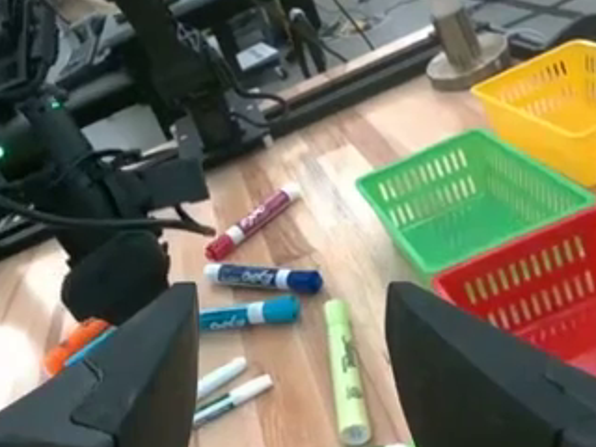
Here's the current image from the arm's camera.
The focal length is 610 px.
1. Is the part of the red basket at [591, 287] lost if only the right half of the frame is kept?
no
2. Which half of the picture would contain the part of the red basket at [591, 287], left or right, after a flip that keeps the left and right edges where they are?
right
